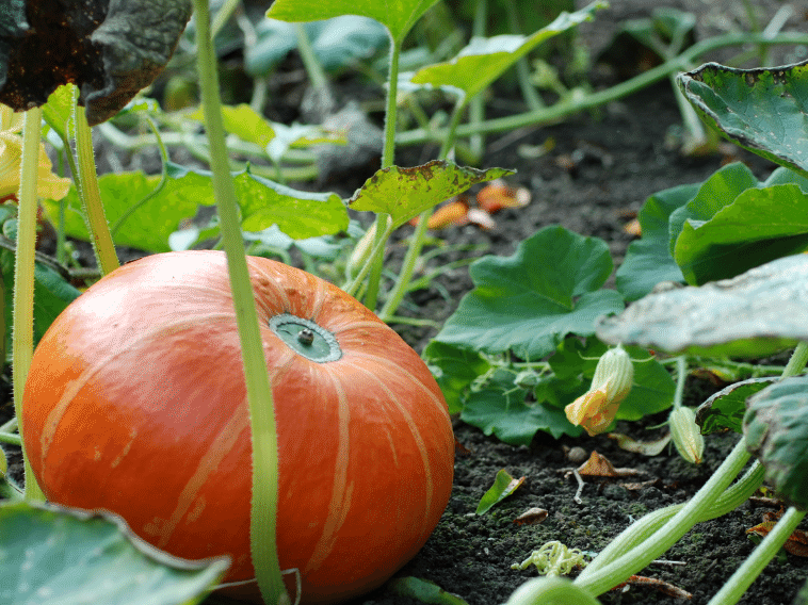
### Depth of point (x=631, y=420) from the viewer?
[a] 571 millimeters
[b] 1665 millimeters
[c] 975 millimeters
[c] 975 millimeters

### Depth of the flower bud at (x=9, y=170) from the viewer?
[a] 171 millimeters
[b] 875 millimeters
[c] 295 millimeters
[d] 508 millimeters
[b] 875 millimeters

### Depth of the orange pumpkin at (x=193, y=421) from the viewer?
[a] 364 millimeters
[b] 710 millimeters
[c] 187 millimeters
[b] 710 millimeters

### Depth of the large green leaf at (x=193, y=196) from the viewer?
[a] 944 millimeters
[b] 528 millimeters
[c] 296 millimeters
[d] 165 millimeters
[a] 944 millimeters

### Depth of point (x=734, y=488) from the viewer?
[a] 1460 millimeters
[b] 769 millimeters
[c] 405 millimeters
[b] 769 millimeters

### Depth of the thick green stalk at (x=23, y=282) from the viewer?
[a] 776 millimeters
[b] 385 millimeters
[a] 776 millimeters

